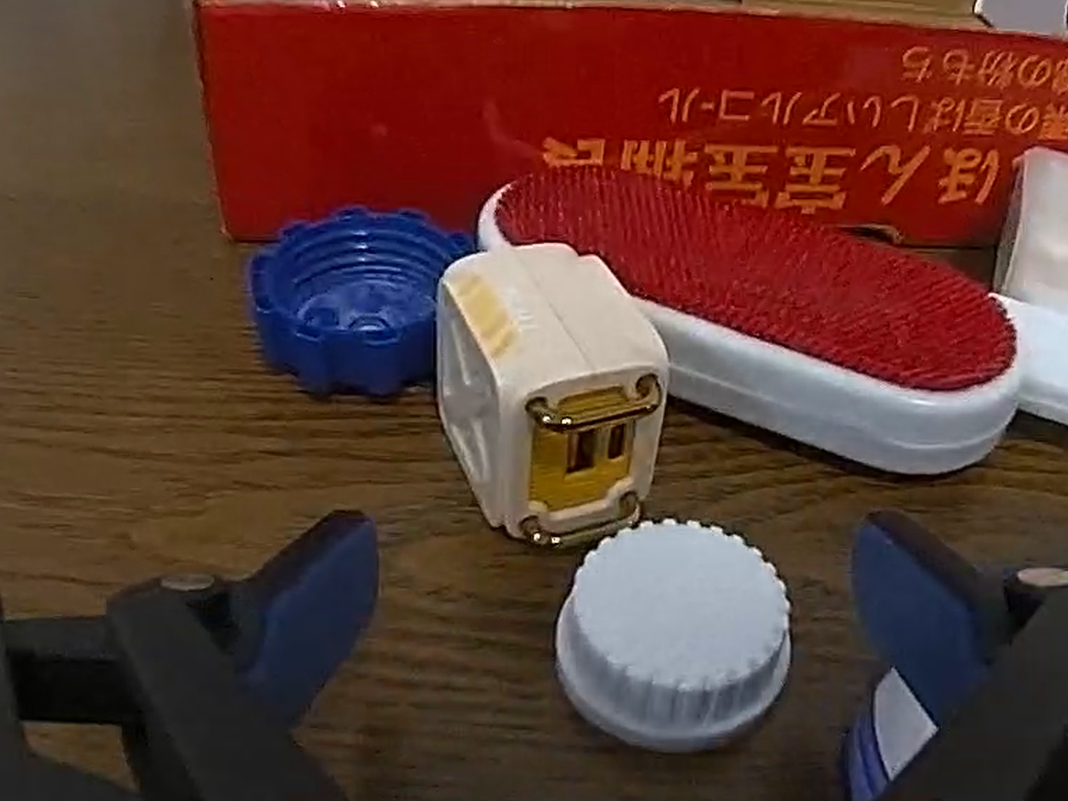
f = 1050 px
- Which side edge of the frame is the red cardboard box near <735, 122> farthest from: right or left?
(1) left (2) right
- (1)
- From the camera's view, the space between the blue scalloped lid near <345, 299> and the cream cube-shaped gadget near <550, 408> lies on which side of the blue scalloped lid near <345, 299>, right or left?
(1) right (2) left
- (1)
- Seen by the camera, which item is not farther right, the blue scalloped lid near <345, 299> or the cream cube-shaped gadget near <550, 408>?
(1) the cream cube-shaped gadget (2) the blue scalloped lid
- (2)
- Does a band rising from the image's bottom edge touch the white ribbed cap near <673, 655> before it touches the red-faced lint brush near <763, 320>?
(1) no (2) yes
- (2)
- Would a gripper entering from the left border of the photo reach the red-faced lint brush near <763, 320> sooner than one entering from the right border?
(1) no (2) yes
- (1)
